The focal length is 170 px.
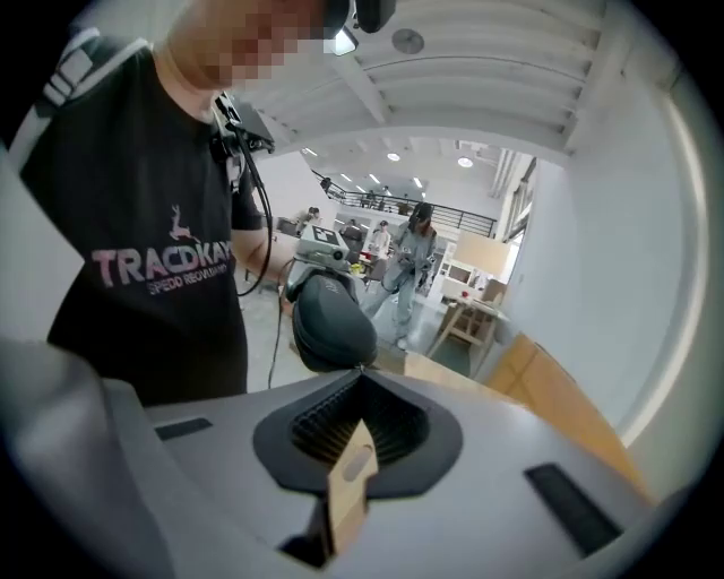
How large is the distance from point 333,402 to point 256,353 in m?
1.669

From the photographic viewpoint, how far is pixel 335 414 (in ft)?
0.261

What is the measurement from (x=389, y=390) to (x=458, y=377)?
933 mm

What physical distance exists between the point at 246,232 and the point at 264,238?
4.7 cm

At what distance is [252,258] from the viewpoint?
38.9cm

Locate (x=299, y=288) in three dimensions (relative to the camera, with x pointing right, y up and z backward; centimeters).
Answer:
(-8.0, -0.3, -20.8)

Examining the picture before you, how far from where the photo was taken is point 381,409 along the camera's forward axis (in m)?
0.083

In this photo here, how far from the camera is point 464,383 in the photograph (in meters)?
0.713

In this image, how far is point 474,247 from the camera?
2688 mm

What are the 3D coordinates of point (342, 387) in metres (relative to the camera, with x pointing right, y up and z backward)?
(-0.011, -0.056, -0.087)

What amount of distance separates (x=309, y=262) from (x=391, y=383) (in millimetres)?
227

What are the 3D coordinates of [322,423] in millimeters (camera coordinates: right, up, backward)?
(-20, -69, -71)

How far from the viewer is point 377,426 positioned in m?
0.086

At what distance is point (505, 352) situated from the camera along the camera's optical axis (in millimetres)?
1125

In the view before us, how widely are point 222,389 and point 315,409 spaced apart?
355 mm

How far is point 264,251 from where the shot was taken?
15.41 inches

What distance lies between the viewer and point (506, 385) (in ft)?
2.837
